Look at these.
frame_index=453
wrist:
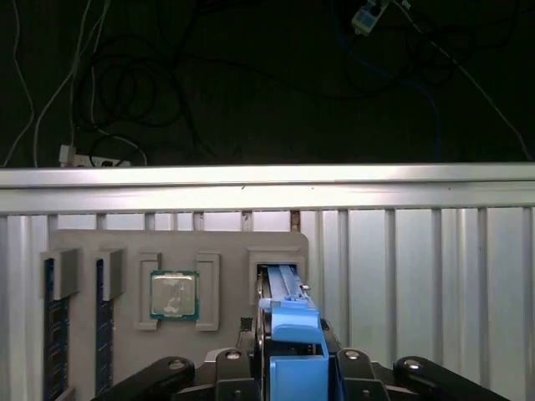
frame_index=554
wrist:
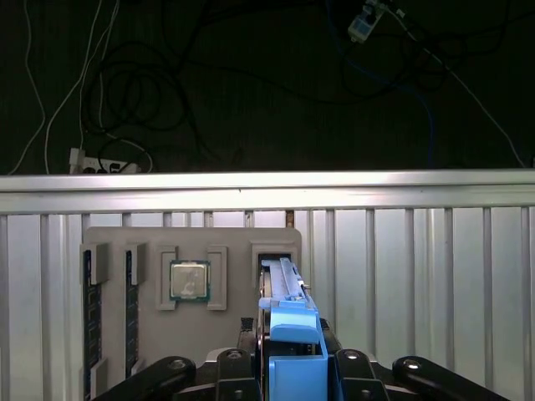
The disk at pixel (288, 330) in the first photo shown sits 0.118 m from the camera.
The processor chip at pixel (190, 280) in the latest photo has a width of 0.036 m.
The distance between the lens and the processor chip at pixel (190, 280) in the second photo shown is 0.303 m.
